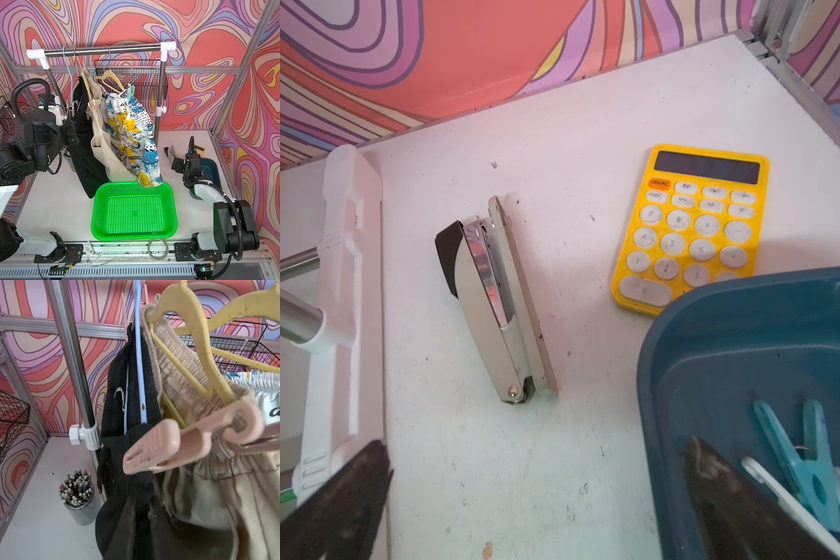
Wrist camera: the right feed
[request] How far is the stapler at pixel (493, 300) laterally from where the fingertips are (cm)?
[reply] That's 3.0 centimeters to the left.
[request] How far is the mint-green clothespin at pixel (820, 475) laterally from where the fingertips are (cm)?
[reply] That's 14.1 centimeters to the right.
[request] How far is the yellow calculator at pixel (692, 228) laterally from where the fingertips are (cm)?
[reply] That's 11.5 centimeters to the right.
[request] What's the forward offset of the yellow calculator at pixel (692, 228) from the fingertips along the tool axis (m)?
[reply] 0.160 meters or so.
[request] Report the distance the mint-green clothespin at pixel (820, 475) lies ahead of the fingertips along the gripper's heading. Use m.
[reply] Roughly 0.037 meters ahead of the tips.
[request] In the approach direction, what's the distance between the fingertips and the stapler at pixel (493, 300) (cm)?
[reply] Still 12.9 centimeters.
